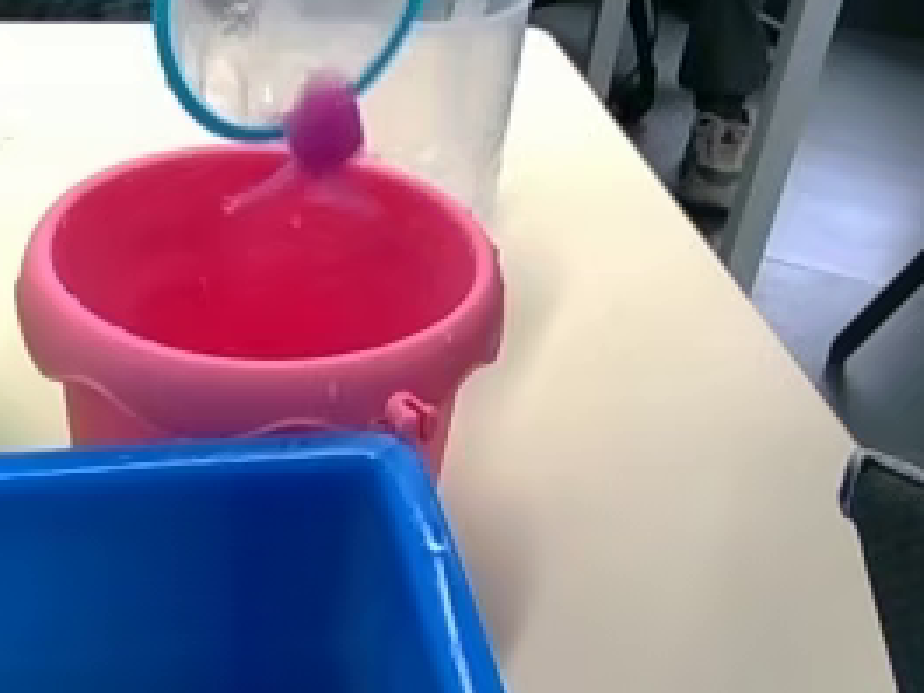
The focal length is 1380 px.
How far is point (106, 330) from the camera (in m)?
0.277
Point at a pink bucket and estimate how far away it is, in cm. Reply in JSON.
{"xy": [187, 313], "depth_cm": 35.5}
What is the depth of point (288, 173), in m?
0.346
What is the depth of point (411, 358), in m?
0.276
